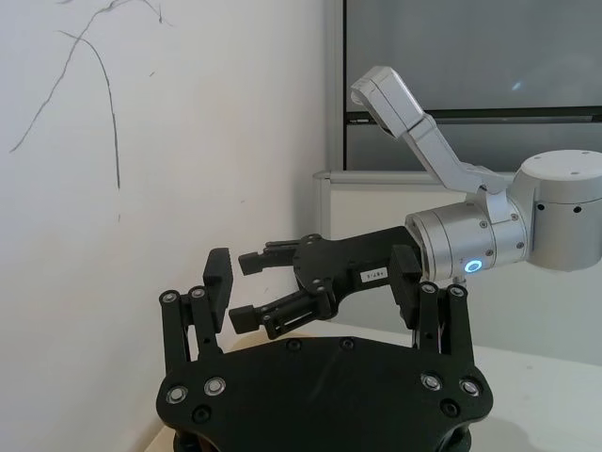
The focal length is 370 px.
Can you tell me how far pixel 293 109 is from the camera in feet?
2.380

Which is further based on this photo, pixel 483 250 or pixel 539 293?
pixel 539 293

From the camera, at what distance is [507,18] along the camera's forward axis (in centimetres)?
90.6

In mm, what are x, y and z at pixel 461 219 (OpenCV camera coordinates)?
(120, -6, 274)

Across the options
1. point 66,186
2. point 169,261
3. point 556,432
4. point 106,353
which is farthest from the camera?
point 556,432

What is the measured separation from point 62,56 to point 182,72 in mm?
148

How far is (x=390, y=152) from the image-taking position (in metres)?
1.056

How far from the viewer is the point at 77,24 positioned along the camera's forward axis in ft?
0.785

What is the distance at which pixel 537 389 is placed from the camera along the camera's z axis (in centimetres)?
67.5

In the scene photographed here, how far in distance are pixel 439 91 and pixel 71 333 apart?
1009 mm

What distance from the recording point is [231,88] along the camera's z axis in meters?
0.456

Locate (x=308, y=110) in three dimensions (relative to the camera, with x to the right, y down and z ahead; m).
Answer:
(0.018, -0.269, 0.852)

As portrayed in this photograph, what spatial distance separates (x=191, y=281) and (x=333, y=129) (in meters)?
0.714

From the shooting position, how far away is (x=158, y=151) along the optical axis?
33.7 cm

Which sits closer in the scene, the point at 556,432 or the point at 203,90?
the point at 203,90

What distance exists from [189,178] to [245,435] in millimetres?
336

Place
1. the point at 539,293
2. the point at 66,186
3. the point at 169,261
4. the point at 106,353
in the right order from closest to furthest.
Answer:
the point at 66,186
the point at 106,353
the point at 169,261
the point at 539,293

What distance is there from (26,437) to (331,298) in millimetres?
226

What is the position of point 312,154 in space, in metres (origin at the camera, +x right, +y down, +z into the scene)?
(0.031, -0.180, 0.921)

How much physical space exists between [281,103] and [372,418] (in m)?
0.619

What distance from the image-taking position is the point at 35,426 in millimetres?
253

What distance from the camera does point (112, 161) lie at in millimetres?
284

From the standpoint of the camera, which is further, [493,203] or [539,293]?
[539,293]
